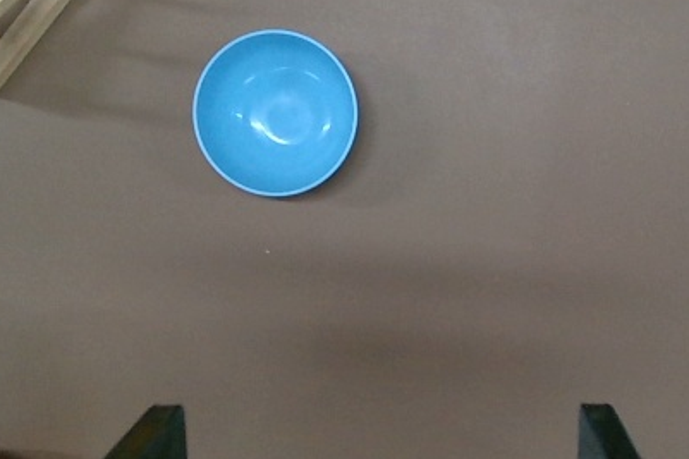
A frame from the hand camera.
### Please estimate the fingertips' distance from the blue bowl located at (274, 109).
17.5 inches

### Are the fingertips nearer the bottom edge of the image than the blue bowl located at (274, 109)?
yes

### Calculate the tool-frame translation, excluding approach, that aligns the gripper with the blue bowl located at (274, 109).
left: 4.8 inches, then up: 3.0 inches

